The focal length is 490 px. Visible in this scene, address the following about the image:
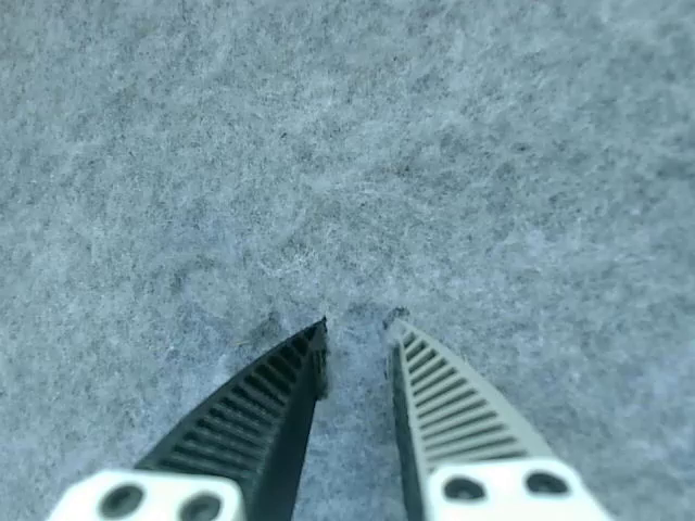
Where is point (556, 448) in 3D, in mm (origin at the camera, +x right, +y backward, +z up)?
(47, -112, -43)

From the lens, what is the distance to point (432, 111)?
124 millimetres

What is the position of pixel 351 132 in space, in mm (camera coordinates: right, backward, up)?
(1, -132, 34)

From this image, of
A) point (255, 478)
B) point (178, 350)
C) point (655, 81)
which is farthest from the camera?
point (178, 350)

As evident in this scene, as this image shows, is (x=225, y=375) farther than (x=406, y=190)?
Yes

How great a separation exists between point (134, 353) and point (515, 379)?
0.394ft

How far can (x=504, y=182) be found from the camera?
0.12 meters

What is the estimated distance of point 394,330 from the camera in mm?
125

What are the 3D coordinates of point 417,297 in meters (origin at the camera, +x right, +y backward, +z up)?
(0.018, -0.125, -0.010)

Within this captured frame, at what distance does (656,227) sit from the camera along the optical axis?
104 mm

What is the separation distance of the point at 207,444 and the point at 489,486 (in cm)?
4.6

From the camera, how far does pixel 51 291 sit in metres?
0.18

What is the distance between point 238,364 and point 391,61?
96 mm

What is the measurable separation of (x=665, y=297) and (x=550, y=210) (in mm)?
30

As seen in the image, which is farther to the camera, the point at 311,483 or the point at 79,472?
the point at 79,472

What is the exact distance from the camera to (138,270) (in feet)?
0.53

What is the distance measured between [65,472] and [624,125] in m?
0.20

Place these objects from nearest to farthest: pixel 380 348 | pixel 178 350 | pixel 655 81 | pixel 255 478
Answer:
pixel 255 478
pixel 655 81
pixel 380 348
pixel 178 350

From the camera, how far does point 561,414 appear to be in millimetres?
112

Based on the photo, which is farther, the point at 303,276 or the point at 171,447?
the point at 303,276

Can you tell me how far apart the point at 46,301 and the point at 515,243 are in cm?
16.5

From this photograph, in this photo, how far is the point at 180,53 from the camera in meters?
0.16

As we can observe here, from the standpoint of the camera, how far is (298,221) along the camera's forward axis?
139 mm
